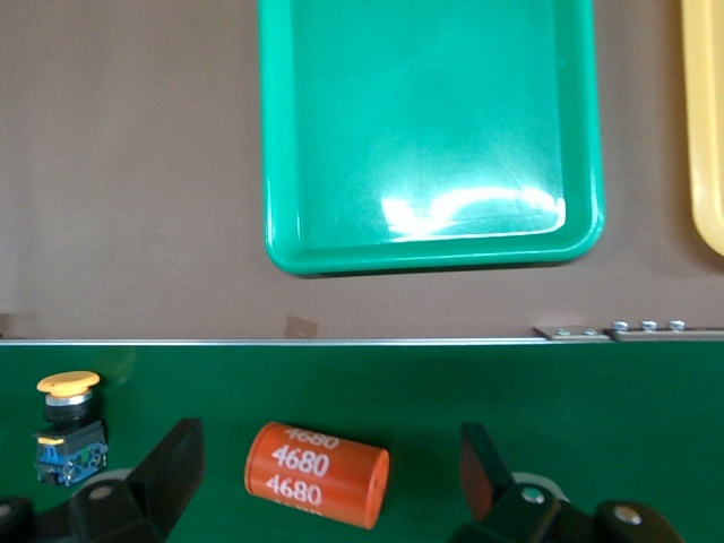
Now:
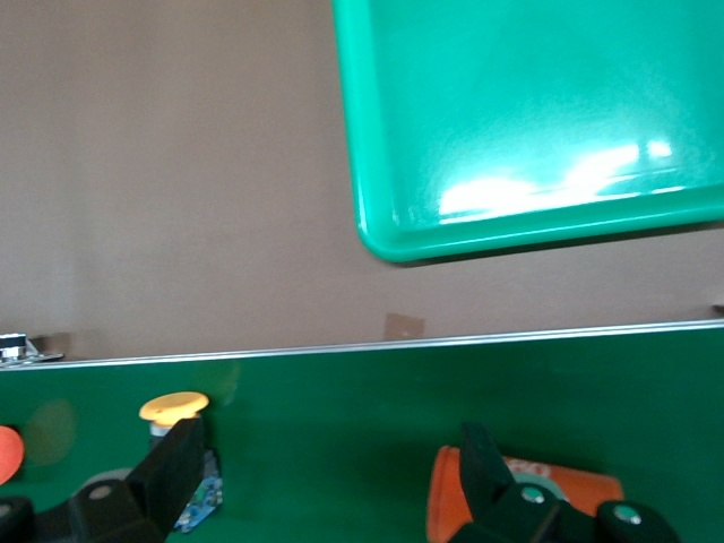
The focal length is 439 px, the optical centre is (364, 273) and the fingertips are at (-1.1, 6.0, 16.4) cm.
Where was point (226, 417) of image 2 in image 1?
[116, 394]
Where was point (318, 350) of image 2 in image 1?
[210, 342]
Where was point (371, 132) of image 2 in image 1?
[284, 163]
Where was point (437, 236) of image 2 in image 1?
[331, 255]
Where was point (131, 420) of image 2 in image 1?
[30, 391]
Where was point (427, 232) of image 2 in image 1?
[324, 250]
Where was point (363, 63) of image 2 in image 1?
[283, 104]
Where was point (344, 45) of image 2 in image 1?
[266, 88]
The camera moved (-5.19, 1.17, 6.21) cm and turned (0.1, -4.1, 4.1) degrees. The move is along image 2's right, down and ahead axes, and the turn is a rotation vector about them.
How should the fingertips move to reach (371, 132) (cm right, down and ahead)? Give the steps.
In image 1: (284, 163)
Lens distortion: small
Corrected for the turn = (284, 163) rotated by (-0.1, 4.1, -4.1) degrees = (309, 170)
Shift in x = 309 - 371 = -62 px
Pixels from centre = 309 - 364 = -55 px
Depth = (focal length * move right - pixels from centre * move ahead) / shift = (439 * (-5.19) - (-55) * 6.21) / (-62) = (-2278.41 - (-341.55)) / (-62) = -1936.86 / (-62) = 31.2 cm
Right of the camera = (x - centre x) * depth / focal length = (371 - 364) * 31.2 / 439 = 0.5 cm
Down from the camera = (y - centre y) * depth / focal length = (132 - 273) * 31.2 / 439 = -10.0 cm
Offset = (right, down, depth) - fingertips = (0.5, -10.0, 31.2) - (-1.1, 6.0, 16.4) = (1.6, -16.0, 14.8) cm
Between the fingers? no
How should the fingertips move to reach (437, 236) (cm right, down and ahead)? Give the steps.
In image 1: (331, 255)
Lens distortion: small
Corrected for the turn = (331, 255) rotated by (-0.1, 4.1, -4.1) degrees = (361, 257)
Shift in x = 361 - 437 = -76 px
Pixels from centre = 361 - 364 = -3 px
Depth = (focal length * move right - pixels from centre * move ahead) / shift = (439 * (-5.19) - (-3) * 6.21) / (-76) = (-2278.41 - (-18.63)) / (-76) = -2259.78 / (-76) = 29.7 cm
Right of the camera = (x - centre x) * depth / focal length = (437 - 364) * 29.7 / 439 = 4.9 cm
Down from the camera = (y - centre y) * depth / focal length = (236 - 273) * 29.7 / 439 = -2.5 cm
Offset = (right, down, depth) - fingertips = (4.9, -2.5, 29.7) - (-1.1, 6.0, 16.4) = (6.0, -8.5, 13.3) cm
Between the fingers? no
